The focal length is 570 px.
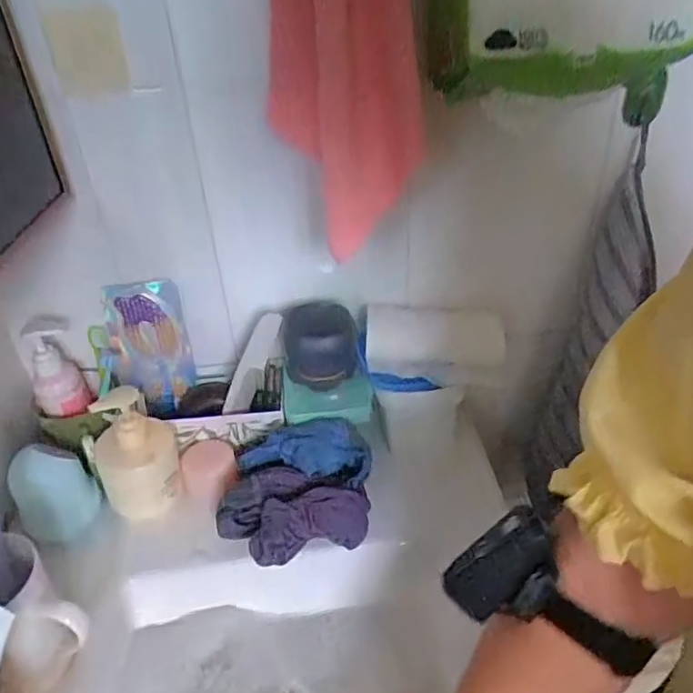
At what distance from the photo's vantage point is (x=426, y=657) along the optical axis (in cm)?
49.5

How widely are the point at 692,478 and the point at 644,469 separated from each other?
0.02 m

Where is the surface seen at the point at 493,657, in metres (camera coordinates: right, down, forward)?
(0.096, 0.202, 0.370)

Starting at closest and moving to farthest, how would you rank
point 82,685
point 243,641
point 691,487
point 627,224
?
point 691,487 → point 82,685 → point 243,641 → point 627,224

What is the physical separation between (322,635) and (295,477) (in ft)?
0.48

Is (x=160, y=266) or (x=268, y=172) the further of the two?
(x=160, y=266)

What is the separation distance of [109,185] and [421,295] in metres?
0.34

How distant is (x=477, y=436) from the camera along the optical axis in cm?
59.6

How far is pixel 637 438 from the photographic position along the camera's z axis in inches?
10.69

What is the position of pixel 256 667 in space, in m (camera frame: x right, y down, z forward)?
(-0.080, 0.286, 0.507)

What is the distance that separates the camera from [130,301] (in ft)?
1.95

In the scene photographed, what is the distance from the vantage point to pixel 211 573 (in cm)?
55.1

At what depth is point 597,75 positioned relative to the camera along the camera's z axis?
47.4cm

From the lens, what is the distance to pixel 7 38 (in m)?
0.41

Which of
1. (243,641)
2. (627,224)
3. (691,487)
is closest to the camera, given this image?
(691,487)

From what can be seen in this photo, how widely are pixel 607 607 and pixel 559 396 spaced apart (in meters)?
0.30

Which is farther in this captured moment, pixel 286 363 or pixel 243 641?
pixel 286 363

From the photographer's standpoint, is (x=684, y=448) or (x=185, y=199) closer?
(x=684, y=448)

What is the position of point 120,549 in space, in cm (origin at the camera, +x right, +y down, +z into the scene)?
(-22.2, 20.0, 55.7)

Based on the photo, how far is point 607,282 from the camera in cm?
60.5

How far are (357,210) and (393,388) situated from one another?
0.662ft

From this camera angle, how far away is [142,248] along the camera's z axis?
629mm

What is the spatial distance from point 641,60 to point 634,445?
377 millimetres
